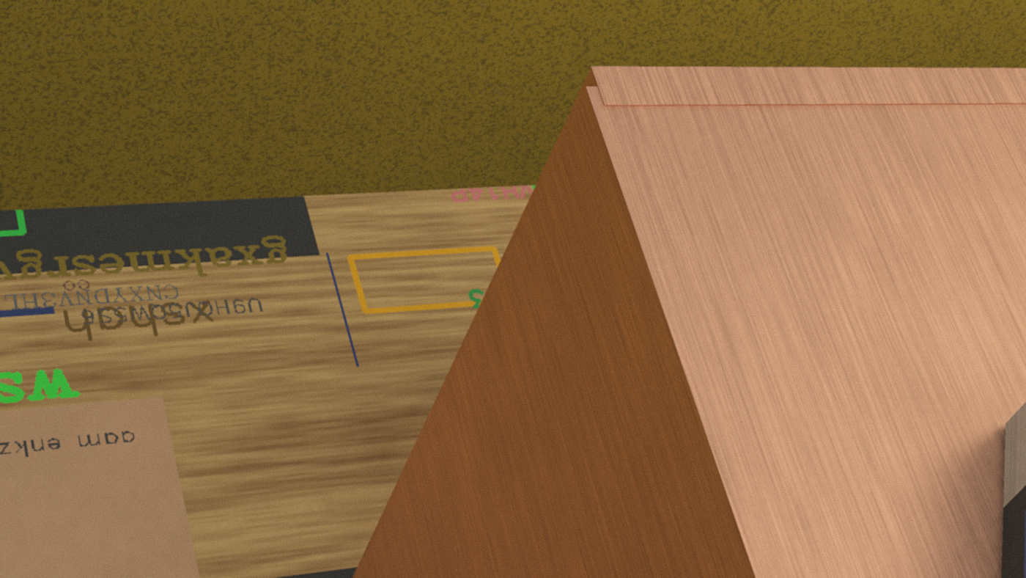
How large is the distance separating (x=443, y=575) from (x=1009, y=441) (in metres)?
0.23

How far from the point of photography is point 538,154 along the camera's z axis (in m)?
1.38

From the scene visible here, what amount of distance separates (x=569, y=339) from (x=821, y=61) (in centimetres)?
89.4

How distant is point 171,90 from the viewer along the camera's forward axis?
1210 mm

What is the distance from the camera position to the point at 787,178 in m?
0.52

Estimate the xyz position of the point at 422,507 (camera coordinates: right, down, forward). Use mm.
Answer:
(-32, 78, 665)

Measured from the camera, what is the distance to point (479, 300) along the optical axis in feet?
2.83

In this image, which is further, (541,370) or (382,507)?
(382,507)

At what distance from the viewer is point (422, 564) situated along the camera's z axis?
667mm

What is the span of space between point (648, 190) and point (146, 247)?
1.256 ft

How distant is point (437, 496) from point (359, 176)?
0.72m

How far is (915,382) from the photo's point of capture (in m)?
0.49

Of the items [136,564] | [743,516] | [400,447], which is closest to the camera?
[743,516]

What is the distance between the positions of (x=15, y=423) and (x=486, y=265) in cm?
23.3

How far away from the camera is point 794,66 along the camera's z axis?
1380 mm

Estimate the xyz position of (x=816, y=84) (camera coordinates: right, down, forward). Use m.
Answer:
(0.088, -0.059, 0.544)

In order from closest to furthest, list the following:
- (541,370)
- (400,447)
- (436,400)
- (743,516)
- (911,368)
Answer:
(743,516)
(911,368)
(541,370)
(436,400)
(400,447)

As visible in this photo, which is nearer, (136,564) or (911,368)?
(911,368)

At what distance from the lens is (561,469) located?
0.55m

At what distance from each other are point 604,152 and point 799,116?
0.07 m

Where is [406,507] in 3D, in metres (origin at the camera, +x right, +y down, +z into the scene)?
(-0.039, 0.080, 0.682)

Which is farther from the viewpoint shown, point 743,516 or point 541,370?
point 541,370

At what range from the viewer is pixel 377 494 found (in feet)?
2.59
